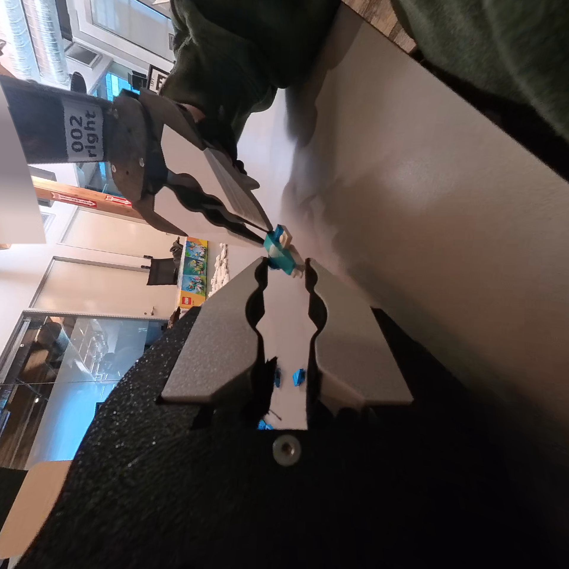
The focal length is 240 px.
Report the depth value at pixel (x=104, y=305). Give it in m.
3.747 m

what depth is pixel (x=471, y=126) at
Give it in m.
0.090 m

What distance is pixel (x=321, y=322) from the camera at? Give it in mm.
96 mm

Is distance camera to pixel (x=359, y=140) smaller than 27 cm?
Yes

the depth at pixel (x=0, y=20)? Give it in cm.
287.3 cm

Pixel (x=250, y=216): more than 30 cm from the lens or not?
No

